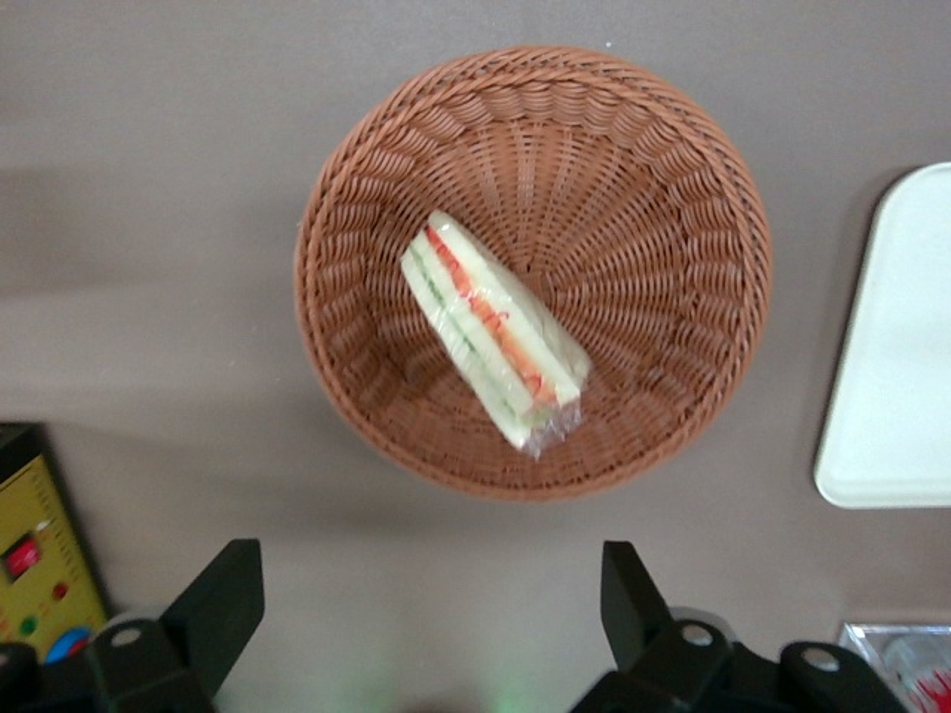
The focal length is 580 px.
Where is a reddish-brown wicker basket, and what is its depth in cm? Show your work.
Pixel: (669, 223)
Edges: (294, 274), (770, 274)
Apparent size = 770 - 294 = 476 px
Real size ~ 28.6 cm
Depth = focal length * real size / apparent size = 580 * 28.6 / 476 = 34.8 cm
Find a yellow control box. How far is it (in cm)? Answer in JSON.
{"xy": [37, 572], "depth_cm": 46.3}
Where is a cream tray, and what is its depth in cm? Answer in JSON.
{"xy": [896, 357], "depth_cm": 42.0}
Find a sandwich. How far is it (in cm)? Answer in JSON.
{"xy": [494, 333], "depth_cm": 32.3}
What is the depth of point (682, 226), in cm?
37.3
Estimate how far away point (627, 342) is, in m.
0.409
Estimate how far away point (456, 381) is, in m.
0.426
